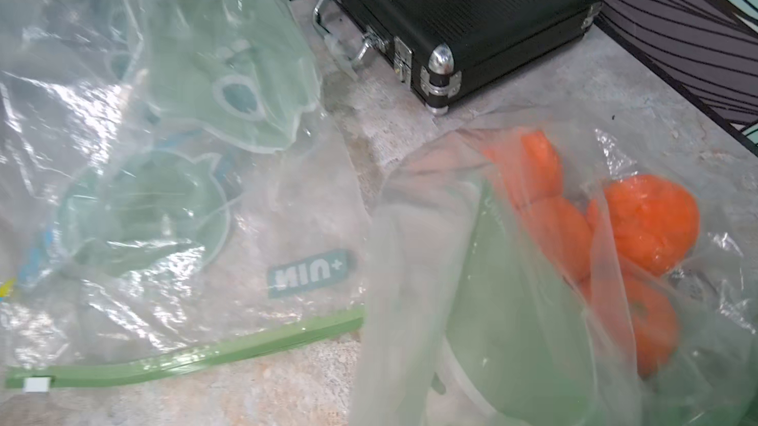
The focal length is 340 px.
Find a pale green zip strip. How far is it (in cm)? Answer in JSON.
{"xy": [184, 361], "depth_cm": 25.1}
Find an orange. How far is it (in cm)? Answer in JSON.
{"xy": [654, 212], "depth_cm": 23.2}
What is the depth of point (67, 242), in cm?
27.8
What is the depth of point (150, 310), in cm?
26.4
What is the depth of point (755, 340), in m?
0.239
